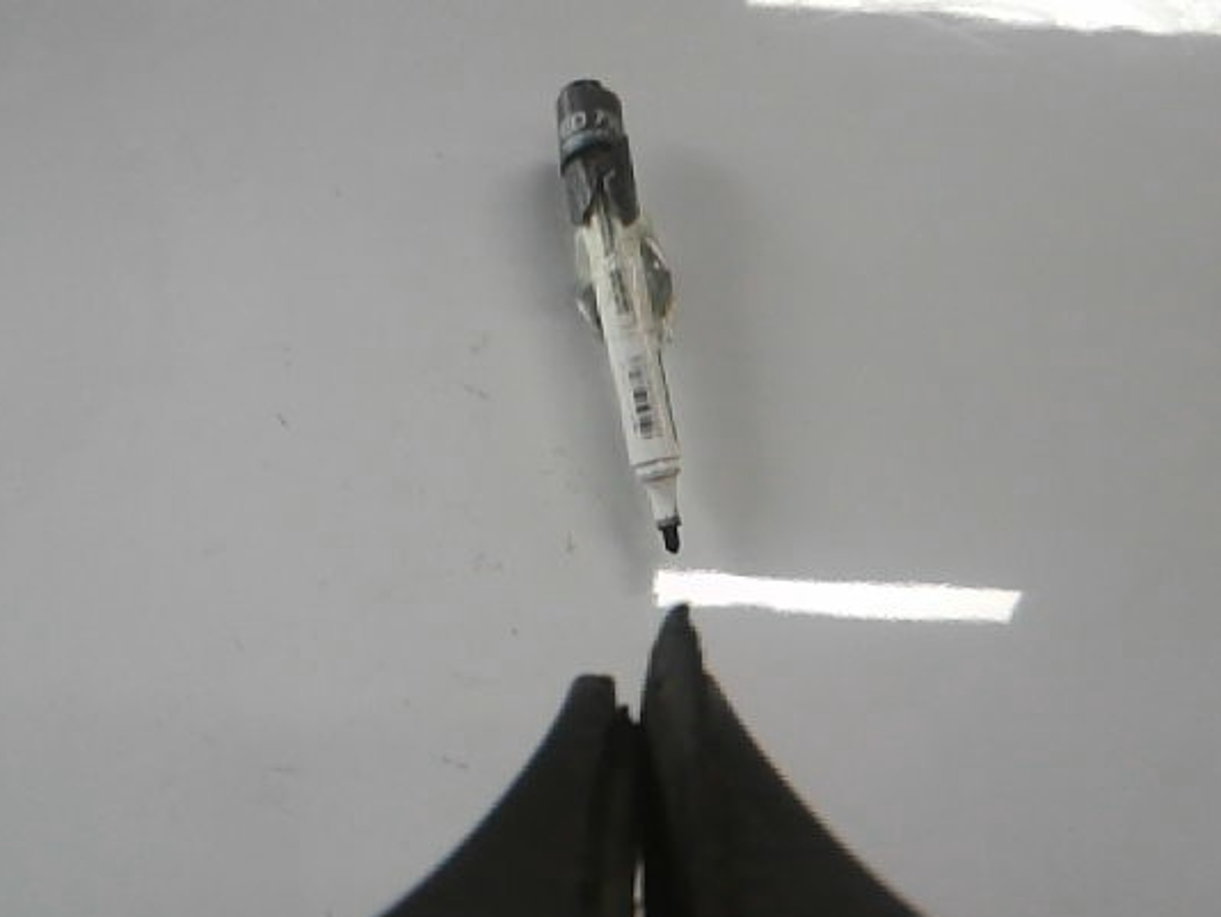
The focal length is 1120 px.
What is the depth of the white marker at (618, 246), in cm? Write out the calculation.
True size ≈ 12.9 cm
Endpoints: (597, 83), (656, 525)
Size in pixels = √((656 − 597)² + (525 − 83)²) = 446 px
Distance from the camera = focal length × true size / size in pixels = 1120 × 12.9 / 446 = 32.4 cm
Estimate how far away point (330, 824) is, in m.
0.322
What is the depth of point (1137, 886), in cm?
33.3
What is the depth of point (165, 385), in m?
0.335
